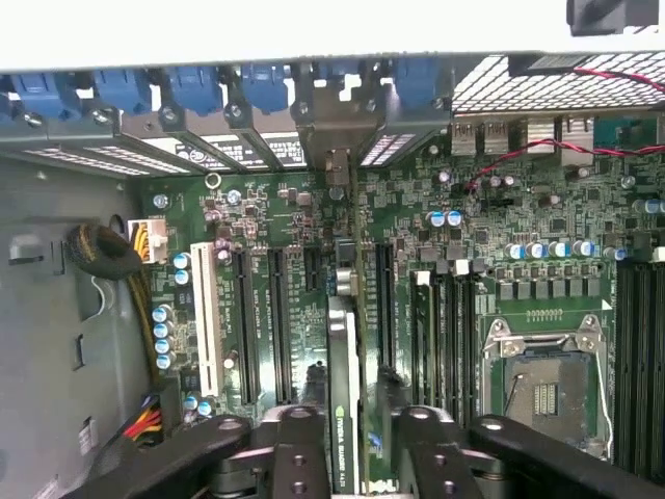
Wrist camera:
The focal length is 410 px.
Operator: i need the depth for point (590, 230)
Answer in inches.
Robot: Its depth is about 9.4 in.
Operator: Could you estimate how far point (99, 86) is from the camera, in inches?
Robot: Roughly 4.2 in from the viewpoint.
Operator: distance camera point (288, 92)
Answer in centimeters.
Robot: It's about 11.5 cm away.
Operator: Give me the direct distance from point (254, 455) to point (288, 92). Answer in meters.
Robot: The distance is about 0.094 m.
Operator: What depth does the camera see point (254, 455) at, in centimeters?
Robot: 9.3 cm, roughly.
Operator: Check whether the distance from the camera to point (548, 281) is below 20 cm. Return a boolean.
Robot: false
